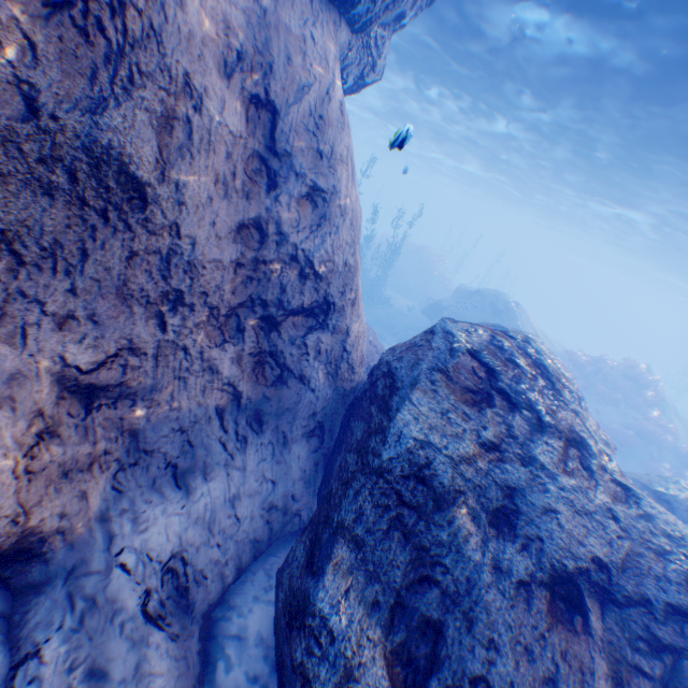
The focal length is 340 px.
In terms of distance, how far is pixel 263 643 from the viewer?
4301 millimetres

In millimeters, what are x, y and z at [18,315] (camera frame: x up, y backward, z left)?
(240, -2893, 2734)

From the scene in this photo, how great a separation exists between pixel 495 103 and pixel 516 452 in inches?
725

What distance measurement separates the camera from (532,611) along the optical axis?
370 cm

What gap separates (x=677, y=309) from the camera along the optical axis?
68.9 metres

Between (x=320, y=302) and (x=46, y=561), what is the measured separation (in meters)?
4.41

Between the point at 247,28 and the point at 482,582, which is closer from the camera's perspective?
the point at 482,582

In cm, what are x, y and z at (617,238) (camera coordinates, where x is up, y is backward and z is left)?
(996, -3234, -2572)

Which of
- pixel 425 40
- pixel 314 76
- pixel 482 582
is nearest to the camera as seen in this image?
pixel 482 582

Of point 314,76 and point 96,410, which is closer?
point 96,410

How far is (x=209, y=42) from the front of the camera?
3.76 m

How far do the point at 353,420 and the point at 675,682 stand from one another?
4.86 metres

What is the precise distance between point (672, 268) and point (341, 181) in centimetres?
4311

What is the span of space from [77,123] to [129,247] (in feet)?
3.53

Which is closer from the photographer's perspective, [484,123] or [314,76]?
[314,76]

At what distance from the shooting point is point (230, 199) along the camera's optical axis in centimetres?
437

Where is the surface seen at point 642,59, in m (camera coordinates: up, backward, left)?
(7.79, -9.43, -8.18)

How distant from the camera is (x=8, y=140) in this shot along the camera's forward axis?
2.48 metres

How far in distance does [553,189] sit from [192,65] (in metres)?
30.4

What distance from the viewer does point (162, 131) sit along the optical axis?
338cm

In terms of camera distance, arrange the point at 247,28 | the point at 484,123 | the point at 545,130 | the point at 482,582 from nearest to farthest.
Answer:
the point at 482,582 < the point at 247,28 < the point at 545,130 < the point at 484,123

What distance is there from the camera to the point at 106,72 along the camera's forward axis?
9.27 ft

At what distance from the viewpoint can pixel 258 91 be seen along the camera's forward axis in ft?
14.7
